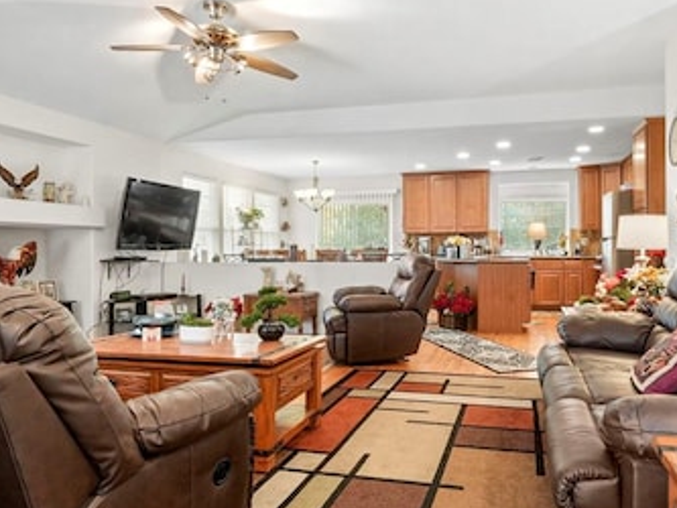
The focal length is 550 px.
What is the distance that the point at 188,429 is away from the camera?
4.86 feet

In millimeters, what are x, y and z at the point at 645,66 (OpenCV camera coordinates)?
(2652, -1621, 4433)

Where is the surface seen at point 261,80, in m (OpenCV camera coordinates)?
(-0.72, -1.68, 5.31)

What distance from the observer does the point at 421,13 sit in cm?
370

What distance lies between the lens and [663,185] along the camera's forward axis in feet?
15.5

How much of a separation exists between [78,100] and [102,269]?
1.86m

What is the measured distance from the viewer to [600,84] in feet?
16.2

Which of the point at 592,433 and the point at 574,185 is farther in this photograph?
the point at 574,185

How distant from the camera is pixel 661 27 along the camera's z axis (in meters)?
3.66

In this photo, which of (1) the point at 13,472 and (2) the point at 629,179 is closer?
(1) the point at 13,472

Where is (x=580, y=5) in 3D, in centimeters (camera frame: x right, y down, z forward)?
(160, -164, 342)

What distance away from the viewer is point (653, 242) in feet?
13.3

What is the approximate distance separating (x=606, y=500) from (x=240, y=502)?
113 cm

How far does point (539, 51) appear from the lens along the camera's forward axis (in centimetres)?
418

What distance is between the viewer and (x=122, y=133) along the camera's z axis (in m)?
6.41

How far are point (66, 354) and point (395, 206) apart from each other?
920 cm

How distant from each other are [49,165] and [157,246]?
1376 mm

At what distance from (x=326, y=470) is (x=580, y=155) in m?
6.66

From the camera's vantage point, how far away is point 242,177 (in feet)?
30.9

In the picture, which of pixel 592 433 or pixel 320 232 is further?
pixel 320 232

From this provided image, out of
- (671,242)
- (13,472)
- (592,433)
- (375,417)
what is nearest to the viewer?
(13,472)

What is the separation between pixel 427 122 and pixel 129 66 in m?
2.90

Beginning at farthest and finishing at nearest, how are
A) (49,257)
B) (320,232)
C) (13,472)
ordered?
(320,232)
(49,257)
(13,472)
